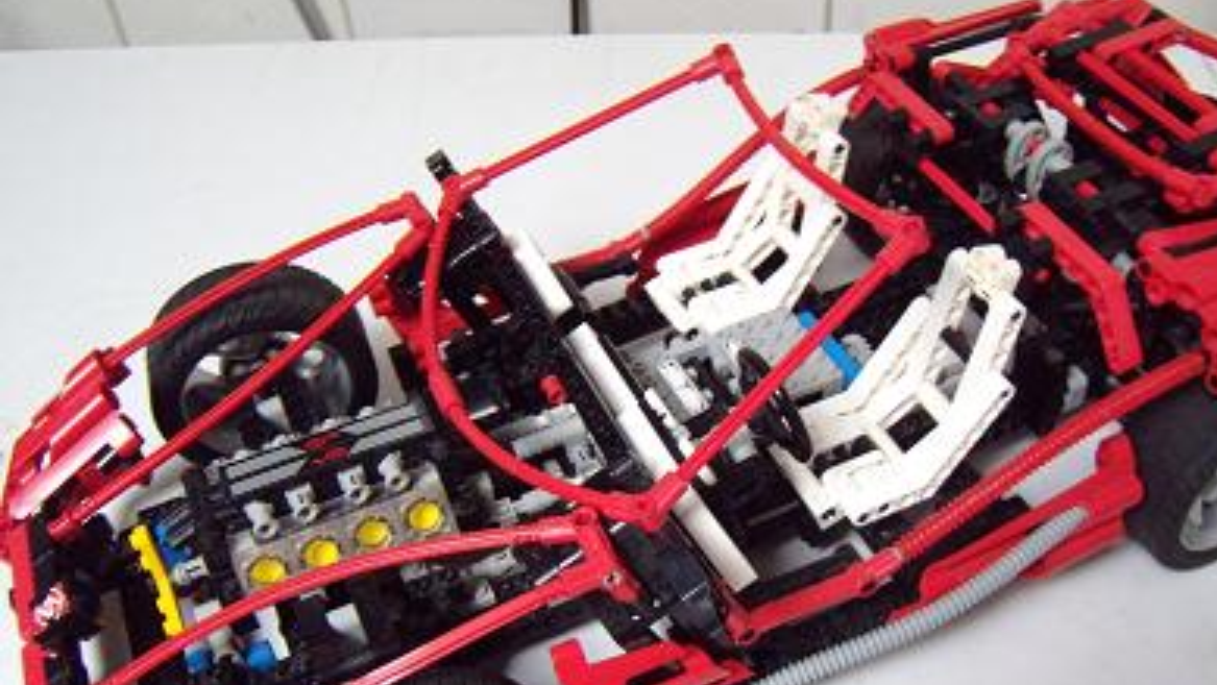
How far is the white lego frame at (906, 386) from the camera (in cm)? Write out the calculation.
Edges: (1022, 271), (802, 501)
Physical size ≈ 10.4 cm
Size in the image = √((1022 - 802)² + (501 - 271)²) = 318 px
Focal length ≈ 1160 px
Distance = focal length · physical size / size in the image = 1160 · 10.4 / 318 = 37.9 cm
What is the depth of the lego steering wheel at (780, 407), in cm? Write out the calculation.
Edges: (735, 352), (808, 460)
Physical size ≈ 4.1 cm
Size in the image = √((808 - 735)² + (460 - 352)²) = 130 px
Distance = focal length · physical size / size in the image = 1160 · 4.1 / 130 = 36.6 cm
